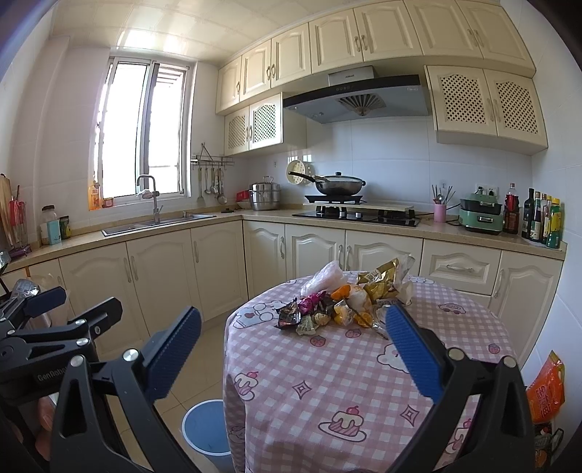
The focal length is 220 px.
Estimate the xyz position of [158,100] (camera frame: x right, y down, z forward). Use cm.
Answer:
(-123.8, -130.7, 146.0)

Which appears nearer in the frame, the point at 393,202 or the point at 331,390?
the point at 331,390

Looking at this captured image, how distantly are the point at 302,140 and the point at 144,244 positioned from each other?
4.740 feet

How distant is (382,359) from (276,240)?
1208 millimetres

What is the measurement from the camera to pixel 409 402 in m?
0.20

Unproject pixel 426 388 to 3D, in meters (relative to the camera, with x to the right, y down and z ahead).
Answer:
(0.053, 0.058, 0.064)

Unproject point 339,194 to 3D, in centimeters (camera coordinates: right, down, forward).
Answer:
(28.8, -31.4, 138.6)

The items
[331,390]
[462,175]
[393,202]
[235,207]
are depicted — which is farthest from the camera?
[235,207]

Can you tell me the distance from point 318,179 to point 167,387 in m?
1.40

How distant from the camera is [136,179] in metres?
1.47

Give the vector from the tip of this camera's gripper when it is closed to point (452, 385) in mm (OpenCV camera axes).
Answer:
(52, 11, -80)

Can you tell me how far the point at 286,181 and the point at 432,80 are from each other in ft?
4.95

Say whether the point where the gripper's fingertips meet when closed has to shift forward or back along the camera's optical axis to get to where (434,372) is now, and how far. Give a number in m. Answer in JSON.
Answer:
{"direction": "back", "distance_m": 0.067}

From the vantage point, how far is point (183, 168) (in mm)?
1810

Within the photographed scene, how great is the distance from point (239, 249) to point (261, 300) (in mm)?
1195

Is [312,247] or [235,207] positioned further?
[235,207]

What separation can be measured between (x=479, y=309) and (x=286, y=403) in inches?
17.90

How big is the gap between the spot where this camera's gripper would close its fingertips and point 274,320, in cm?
31.5

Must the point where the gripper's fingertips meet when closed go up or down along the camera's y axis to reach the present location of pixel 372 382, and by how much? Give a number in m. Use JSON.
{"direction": "down", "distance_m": 0.150}

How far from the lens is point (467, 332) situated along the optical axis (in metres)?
0.30

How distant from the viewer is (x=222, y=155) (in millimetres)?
2006

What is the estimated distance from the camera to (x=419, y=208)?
1.38m

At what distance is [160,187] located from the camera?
170.9cm

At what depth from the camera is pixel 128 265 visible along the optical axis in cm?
97.7

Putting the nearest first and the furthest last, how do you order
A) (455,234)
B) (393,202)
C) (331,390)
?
(331,390)
(455,234)
(393,202)

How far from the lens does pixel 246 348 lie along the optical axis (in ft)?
1.09

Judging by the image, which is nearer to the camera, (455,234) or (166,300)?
(455,234)
